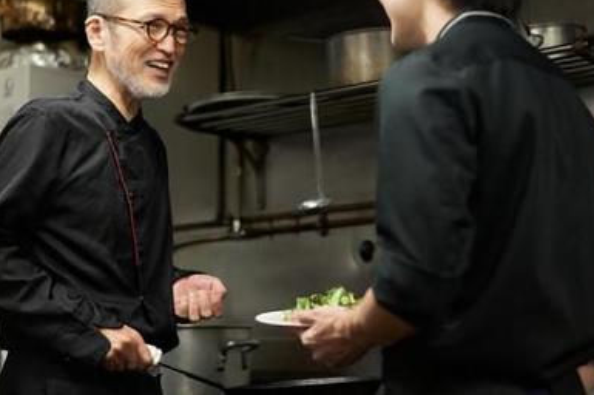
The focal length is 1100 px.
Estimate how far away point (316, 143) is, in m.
2.426
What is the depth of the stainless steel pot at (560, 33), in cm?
216.0
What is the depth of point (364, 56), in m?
2.393
